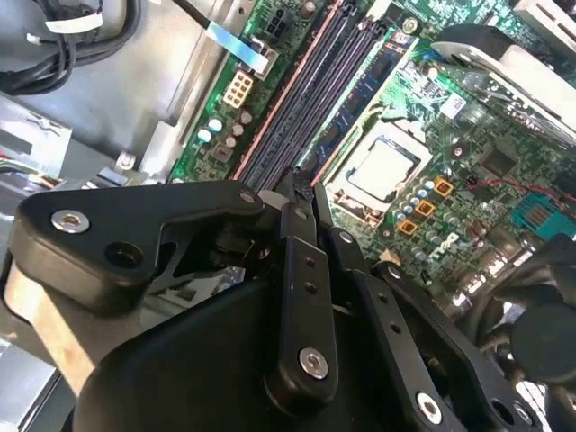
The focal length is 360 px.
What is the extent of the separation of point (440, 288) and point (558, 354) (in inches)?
4.17

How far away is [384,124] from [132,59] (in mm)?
163

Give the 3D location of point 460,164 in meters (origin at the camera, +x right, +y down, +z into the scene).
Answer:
(0.118, -0.035, 0.241)

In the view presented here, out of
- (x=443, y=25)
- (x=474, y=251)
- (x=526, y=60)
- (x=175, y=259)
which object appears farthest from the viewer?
(x=474, y=251)

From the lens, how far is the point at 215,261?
10.7 centimetres

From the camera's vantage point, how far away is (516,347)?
0.658ft

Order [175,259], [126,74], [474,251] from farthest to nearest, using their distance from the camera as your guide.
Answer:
[474,251], [126,74], [175,259]

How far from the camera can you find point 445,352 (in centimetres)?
9.3

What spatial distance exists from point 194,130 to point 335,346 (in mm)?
190

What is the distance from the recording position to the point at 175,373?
5.8 centimetres

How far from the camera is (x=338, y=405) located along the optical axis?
0.066 m

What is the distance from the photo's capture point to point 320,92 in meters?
0.211

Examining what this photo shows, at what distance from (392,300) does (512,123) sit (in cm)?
19.6

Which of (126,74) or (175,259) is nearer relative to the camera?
(175,259)

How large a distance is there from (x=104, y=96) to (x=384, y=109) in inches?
7.13

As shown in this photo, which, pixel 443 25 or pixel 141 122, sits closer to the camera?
pixel 443 25

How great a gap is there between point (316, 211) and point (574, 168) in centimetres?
21.3

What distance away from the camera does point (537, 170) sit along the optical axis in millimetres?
244

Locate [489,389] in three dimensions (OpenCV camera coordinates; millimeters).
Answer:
(47, 40, 81)

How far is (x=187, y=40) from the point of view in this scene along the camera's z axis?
0.711ft

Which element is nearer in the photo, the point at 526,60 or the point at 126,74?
the point at 526,60

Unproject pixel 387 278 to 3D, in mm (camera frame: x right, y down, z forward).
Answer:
(31, 20, 111)

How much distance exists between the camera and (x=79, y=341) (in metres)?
0.061
